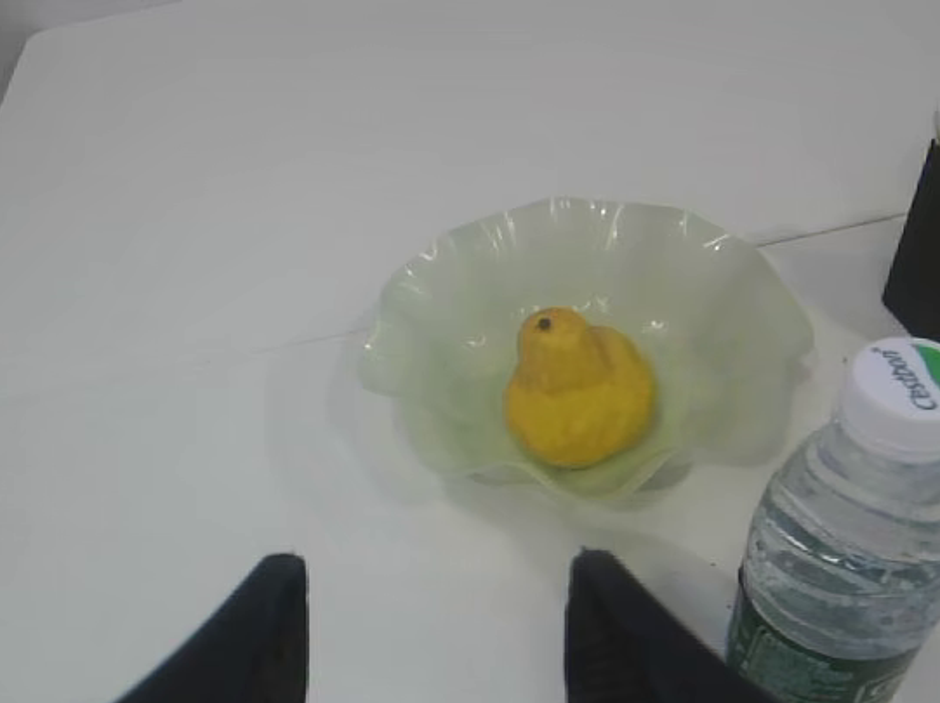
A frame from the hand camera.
What's the pear located at (577,389)'s width, in mm? Roughly is fine.
Roughly 69mm.
